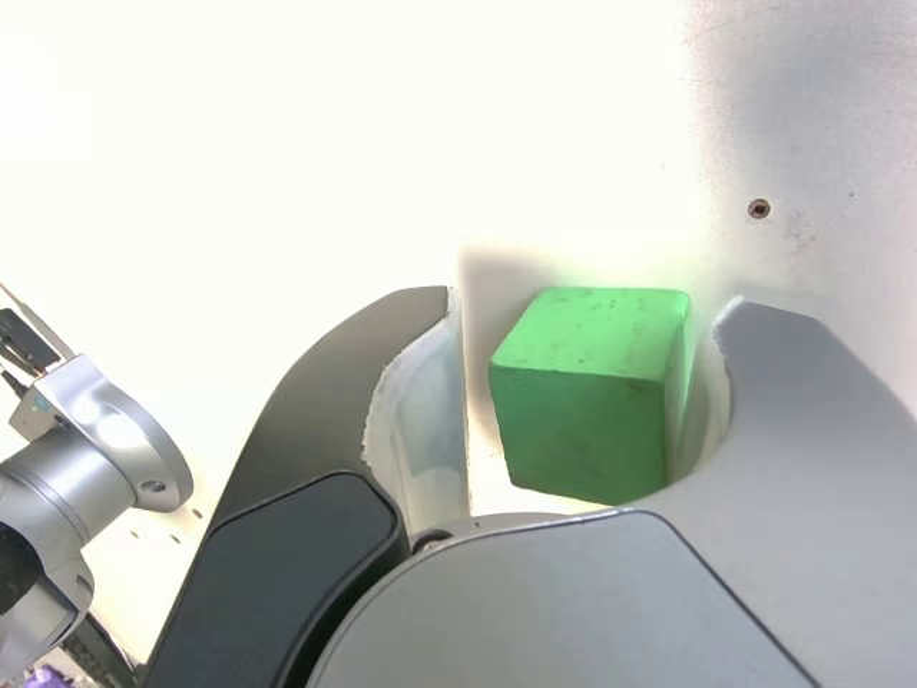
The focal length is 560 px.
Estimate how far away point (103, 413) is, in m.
0.31
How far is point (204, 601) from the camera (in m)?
0.06
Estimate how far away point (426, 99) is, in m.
0.15
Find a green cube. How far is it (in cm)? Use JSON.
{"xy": [612, 351], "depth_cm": 12.3}
